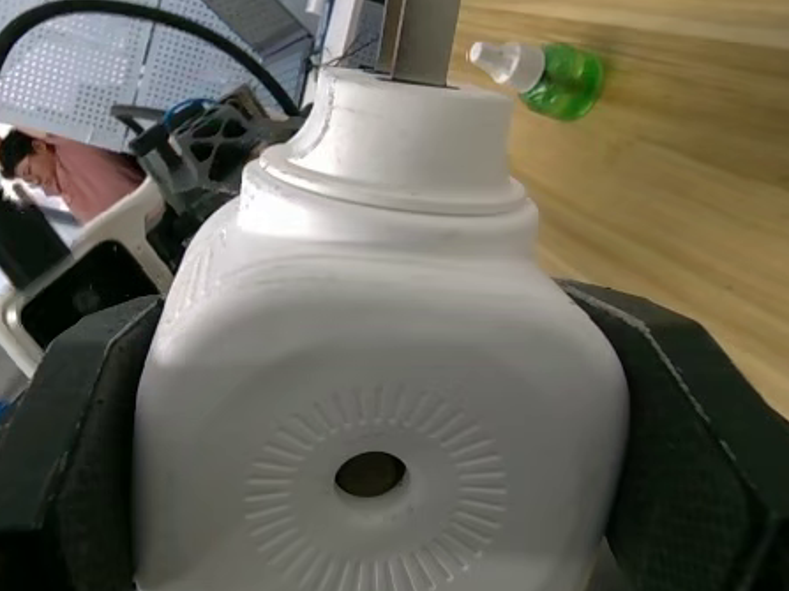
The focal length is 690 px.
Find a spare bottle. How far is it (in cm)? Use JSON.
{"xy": [542, 73], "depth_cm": 42.4}
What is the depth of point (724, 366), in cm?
7.1
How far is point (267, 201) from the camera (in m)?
0.081
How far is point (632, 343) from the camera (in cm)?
7.9
